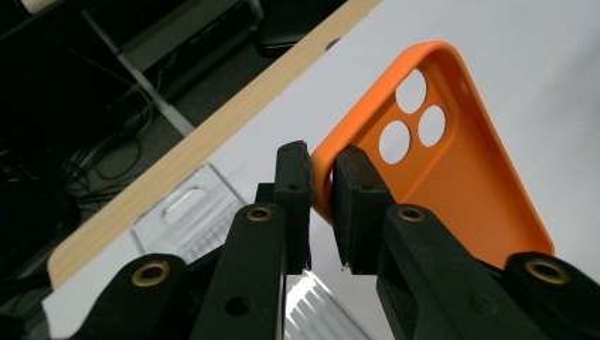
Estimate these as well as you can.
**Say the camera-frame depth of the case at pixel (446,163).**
12.3 centimetres

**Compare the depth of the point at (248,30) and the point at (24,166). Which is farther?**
The point at (248,30)

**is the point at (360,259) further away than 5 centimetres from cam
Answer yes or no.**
Yes

